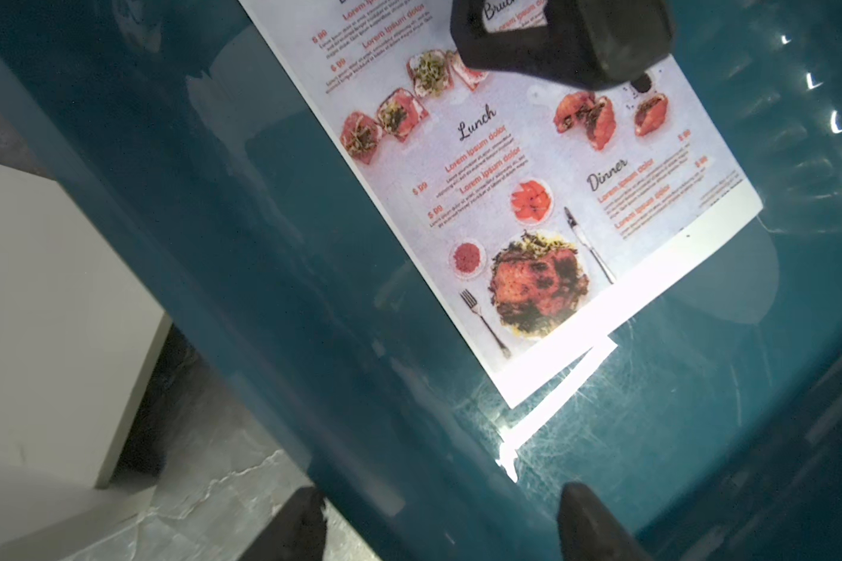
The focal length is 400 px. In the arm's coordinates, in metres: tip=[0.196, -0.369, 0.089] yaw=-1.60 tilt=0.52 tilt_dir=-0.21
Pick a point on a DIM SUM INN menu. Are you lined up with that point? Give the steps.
DIM SUM INN menu: at (554, 198)
Spot straight below the gripper: (419, 428)
Error right in the image ~ 0.056 m
Error up in the image ~ 0.084 m
Image right, in the arm's axes = (cos(yaw), sin(yaw)) = (cos(-1.60), sin(-1.60)) = (-0.029, -1.000)
Image up, in the arm's axes = (-sin(yaw), cos(yaw)) = (1.000, -0.029)
Move = error right * image right + error up * image up = 0.056 * (-0.029, -1.000) + 0.084 * (1.000, -0.029) = (0.082, -0.058) m
Target = tip + move = (0.196, -0.369) + (0.082, -0.058) = (0.278, -0.427) m
Length of the move = sqrt(0.082**2 + (-0.058)**2) = 0.100 m
Lined up (within 0.02 m)? 0.100 >= 0.02, so no
